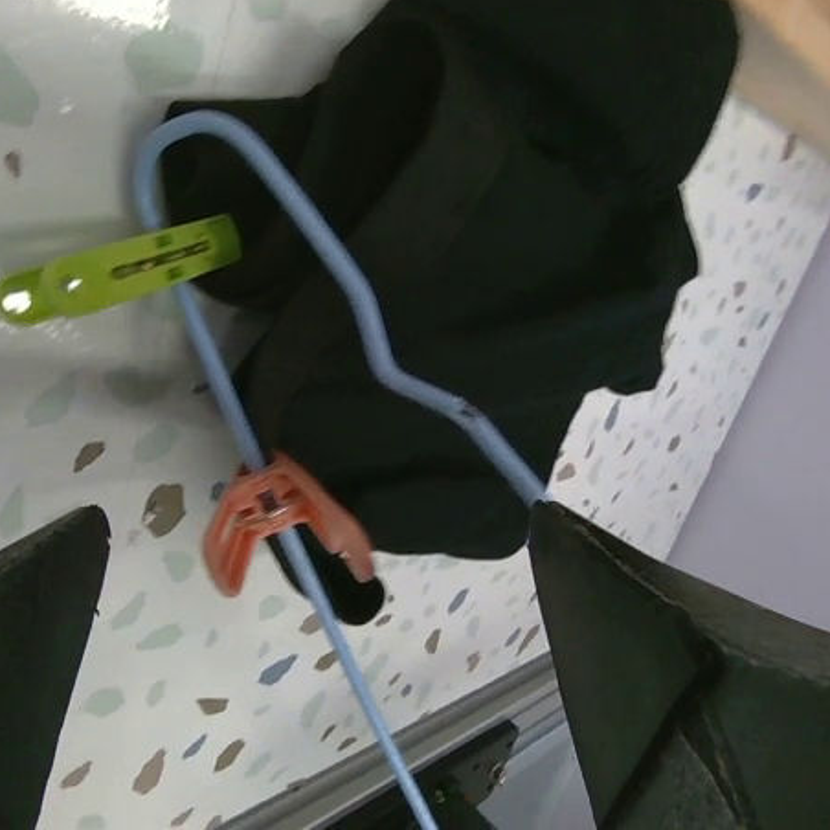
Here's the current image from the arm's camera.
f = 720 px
[request] If the orange clip seen at [267, 500] tows the green clip seen at [92, 280] behind it, which way is the pair heading in the image, right or left?
A. left
B. right
[reply] B
[request] Moving the green clip seen at [92, 280] away from the photo's centre by pulling: which side is the puller on, right or left?
A. right
B. left
[reply] B
